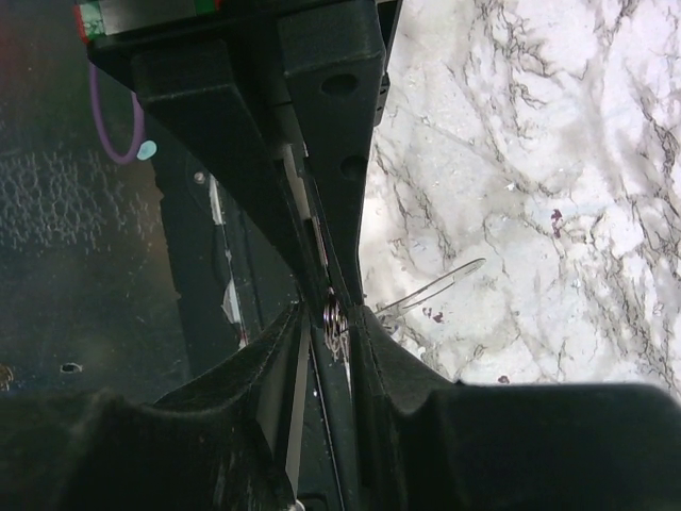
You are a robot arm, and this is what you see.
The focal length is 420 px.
how far away is the spot at pixel x=210, y=136 from the camera in this shot
A. 44 cm
B. 5 cm
C. 10 cm
D. 21 cm
C.
how far away is the spot at pixel x=272, y=231 from the camera in this shot
A. 28 cm
B. 56 cm
C. 14 cm
D. 115 cm
C.
how far away is the spot at pixel x=90, y=207 from the camera in this shot
A. 43 cm
B. 75 cm
A.
how far away is the spot at pixel x=39, y=259 from the camera in this shot
A. 16 cm
B. 44 cm
C. 26 cm
B.
how far away is the spot at pixel x=396, y=331 from the camera in this shot
A. 38 cm
B. 80 cm
A.
